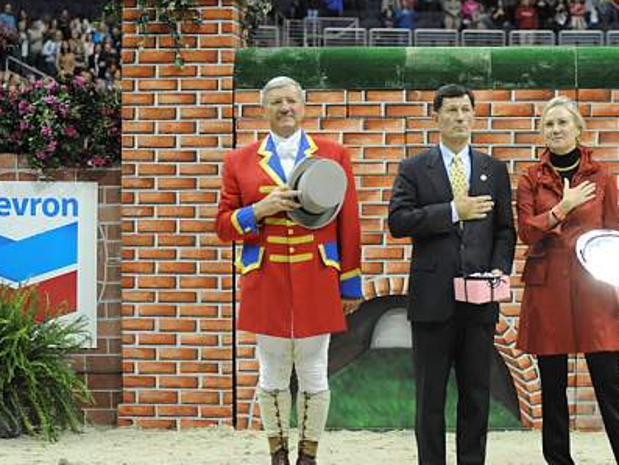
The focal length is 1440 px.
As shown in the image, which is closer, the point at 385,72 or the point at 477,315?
the point at 477,315

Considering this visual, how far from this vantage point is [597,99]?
26.2ft

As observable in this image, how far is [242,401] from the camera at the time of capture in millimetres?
8051

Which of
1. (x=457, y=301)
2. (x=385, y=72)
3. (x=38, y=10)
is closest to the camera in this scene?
(x=457, y=301)

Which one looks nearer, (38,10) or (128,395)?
(128,395)

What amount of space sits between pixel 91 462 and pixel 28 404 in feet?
3.48

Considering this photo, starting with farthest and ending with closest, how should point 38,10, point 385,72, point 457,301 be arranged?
1. point 38,10
2. point 385,72
3. point 457,301

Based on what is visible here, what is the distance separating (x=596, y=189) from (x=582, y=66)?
6.16 feet

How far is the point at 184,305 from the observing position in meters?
8.08

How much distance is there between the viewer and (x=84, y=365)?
830 cm

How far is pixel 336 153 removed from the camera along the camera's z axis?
632 cm

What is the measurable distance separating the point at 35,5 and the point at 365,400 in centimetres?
1972

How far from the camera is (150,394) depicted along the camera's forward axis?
8.10 m

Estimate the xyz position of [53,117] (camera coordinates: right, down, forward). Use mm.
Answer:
(-1459, -654, 8243)

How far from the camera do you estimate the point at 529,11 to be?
83.9 ft

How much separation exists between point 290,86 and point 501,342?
7.99 ft

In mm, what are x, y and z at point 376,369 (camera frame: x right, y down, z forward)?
(376, 766, 8069)

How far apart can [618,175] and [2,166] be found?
351 centimetres

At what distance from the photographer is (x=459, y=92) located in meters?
6.21

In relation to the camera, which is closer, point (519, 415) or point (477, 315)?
point (477, 315)

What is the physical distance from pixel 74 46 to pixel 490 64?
49.5ft

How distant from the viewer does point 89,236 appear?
8291 millimetres

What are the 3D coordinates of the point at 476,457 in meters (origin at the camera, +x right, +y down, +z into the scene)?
(0.71, 0.96, 6.14)
